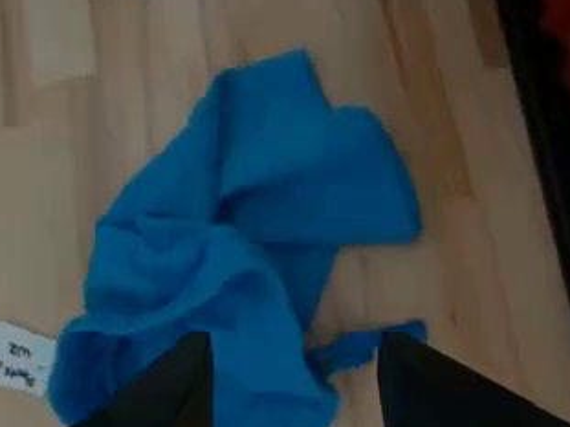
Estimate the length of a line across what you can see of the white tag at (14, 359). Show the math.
Actual size: about 3.4 cm
Opposite edges: (7, 387), (23, 331)
Apparent size = sqrt((23 - 7)^2 + (387 - 331)^2) = 58 px
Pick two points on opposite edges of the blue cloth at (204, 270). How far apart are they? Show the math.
Actual size: about 14.8 cm
Opposite edges: (116, 201), (331, 370)
Apparent size = sqrt((331 - 116)^2 + (370 - 201)^2) = 273 px
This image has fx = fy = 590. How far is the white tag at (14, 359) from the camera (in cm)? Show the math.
Distance from the camera = focal length * actual size / apparent size = 590 * 3.4 / 58 = 34.6 cm
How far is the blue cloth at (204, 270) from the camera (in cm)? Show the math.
Distance from the camera = focal length * actual size / apparent size = 590 * 14.8 / 273 = 32.0 cm
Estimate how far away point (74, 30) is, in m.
0.383
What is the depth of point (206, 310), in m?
0.285
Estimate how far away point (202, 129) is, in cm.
31.1
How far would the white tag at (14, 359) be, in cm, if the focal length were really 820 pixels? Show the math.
Distance from the camera = focal length * actual size / apparent size = 820 * 3.4 / 58 = 48.1 cm
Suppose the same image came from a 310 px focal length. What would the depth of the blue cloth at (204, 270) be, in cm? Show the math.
Distance from the camera = focal length * actual size / apparent size = 310 * 14.8 / 273 = 16.8 cm
